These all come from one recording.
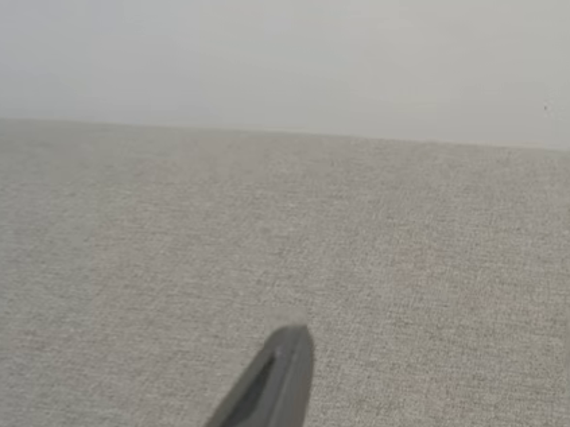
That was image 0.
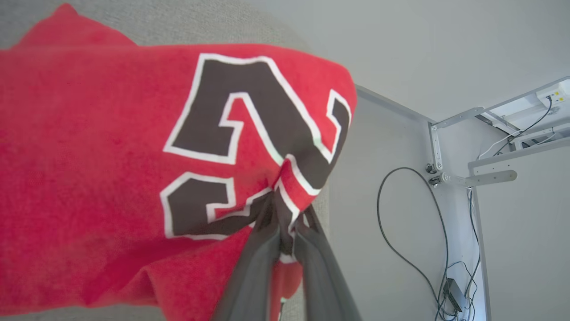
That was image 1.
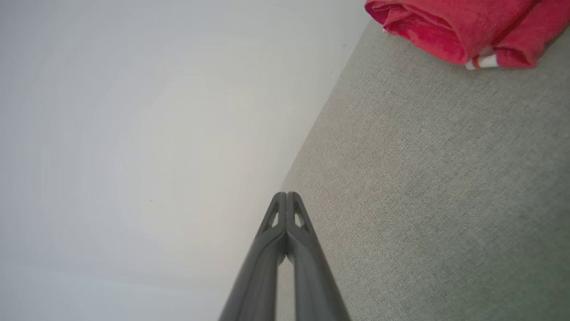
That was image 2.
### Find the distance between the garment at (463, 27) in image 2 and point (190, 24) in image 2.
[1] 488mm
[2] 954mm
1

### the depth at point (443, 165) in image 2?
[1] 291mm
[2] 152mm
2

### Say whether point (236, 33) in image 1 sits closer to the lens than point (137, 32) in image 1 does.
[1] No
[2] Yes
1

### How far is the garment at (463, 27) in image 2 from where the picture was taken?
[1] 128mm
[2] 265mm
1

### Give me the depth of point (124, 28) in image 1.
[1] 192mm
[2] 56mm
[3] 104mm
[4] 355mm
1

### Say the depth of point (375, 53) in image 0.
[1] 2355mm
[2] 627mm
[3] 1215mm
2

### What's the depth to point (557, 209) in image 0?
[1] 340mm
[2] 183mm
1

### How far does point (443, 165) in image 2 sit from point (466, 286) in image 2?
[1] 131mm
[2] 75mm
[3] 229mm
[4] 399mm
2

